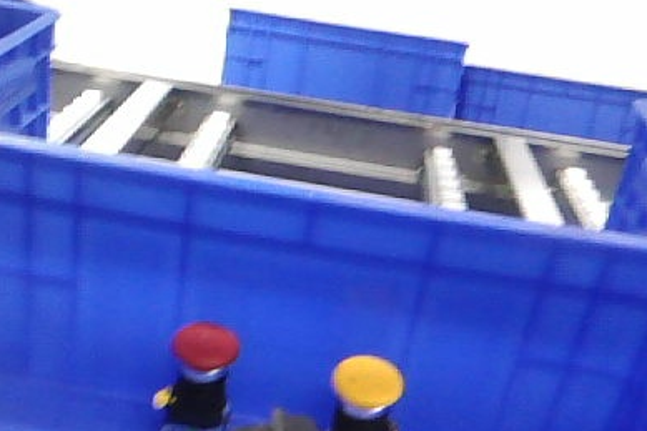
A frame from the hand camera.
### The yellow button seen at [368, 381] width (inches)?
1.4 inches.

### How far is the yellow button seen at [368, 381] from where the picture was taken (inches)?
16.7 inches.

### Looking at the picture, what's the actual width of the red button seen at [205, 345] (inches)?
1.4 inches.

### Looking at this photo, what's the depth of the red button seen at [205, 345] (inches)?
17.2 inches.

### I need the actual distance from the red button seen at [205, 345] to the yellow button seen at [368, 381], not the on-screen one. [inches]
3.5 inches.

